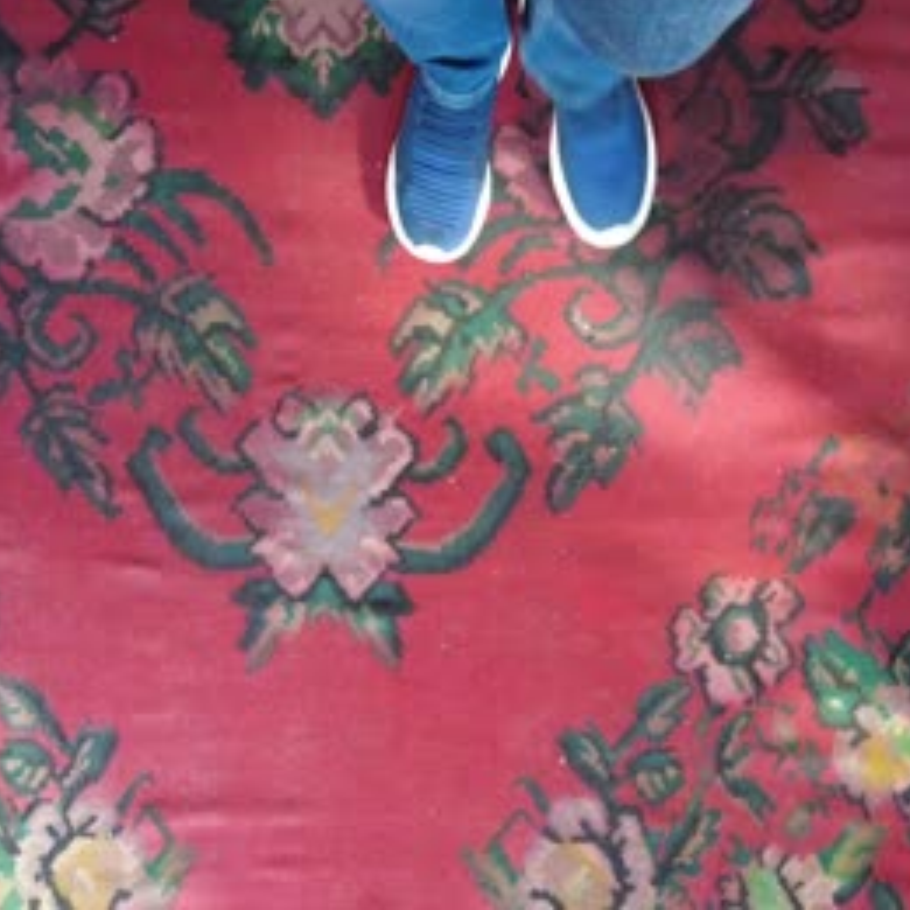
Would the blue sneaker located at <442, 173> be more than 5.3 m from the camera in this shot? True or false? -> false
